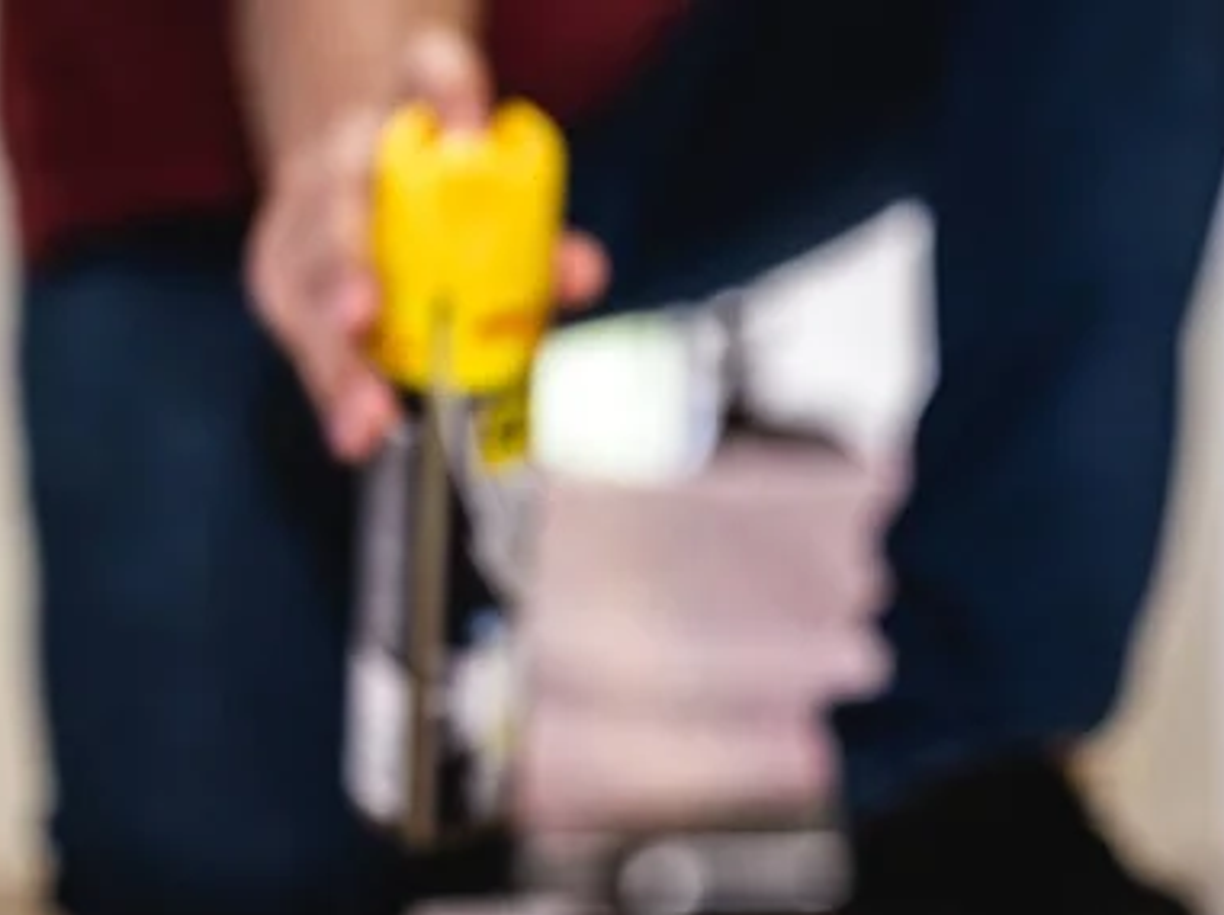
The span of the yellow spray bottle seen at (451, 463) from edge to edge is 0.05m.
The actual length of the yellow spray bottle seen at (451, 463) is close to 0.28m.
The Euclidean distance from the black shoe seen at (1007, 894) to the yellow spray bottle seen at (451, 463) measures 0.35m.
